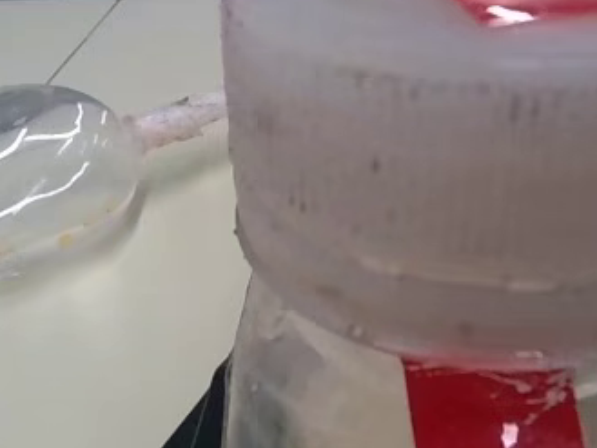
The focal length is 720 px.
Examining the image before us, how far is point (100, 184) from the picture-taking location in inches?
11.53

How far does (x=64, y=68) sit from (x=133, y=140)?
219mm

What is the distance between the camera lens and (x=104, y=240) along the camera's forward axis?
319 mm

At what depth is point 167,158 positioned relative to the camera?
368 millimetres

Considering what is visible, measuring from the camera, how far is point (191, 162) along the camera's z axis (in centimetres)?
36.3

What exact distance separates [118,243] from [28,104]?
0.217ft

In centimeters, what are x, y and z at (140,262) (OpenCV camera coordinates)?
(-6.4, 1.6, 30.4)

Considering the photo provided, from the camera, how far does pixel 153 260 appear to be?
0.998ft

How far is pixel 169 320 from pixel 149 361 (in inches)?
0.85

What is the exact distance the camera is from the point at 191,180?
35.1 centimetres

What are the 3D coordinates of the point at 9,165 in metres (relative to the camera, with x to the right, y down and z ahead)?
(-0.103, -0.020, 0.272)

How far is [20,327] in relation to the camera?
27.9 centimetres

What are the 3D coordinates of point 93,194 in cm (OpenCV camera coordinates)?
(-7.9, -1.1, 29.2)

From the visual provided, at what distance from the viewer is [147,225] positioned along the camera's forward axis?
324 millimetres

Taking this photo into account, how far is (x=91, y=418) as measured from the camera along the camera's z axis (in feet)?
0.775
